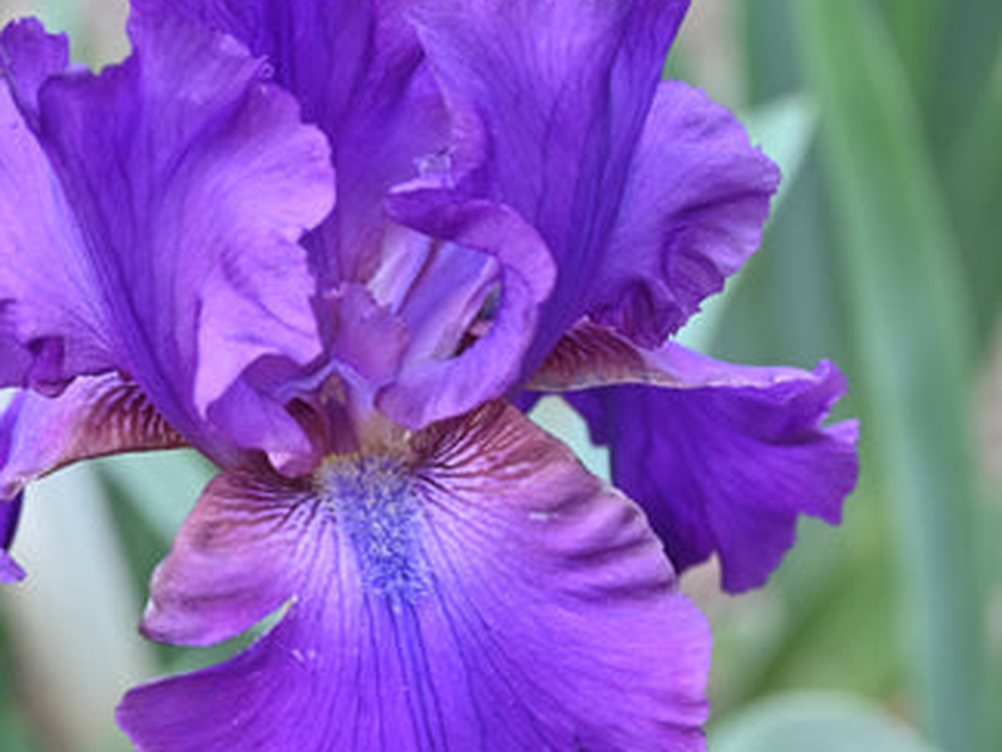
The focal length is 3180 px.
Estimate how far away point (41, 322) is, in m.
0.39
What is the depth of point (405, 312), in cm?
41.7
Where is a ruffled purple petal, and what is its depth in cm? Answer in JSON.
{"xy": [423, 710], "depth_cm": 38.0}
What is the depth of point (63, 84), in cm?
37.5
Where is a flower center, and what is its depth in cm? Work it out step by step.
Pixel: (377, 522)
Endpoints: (349, 454), (411, 599)
Span in pixels = sqrt((411 - 349)^2 + (599 - 454)^2) = 158 px
Real span: about 2.0 cm
Depth = focal length * real span / span in pixels = 3180 * 2.0 / 158 = 40.3 cm
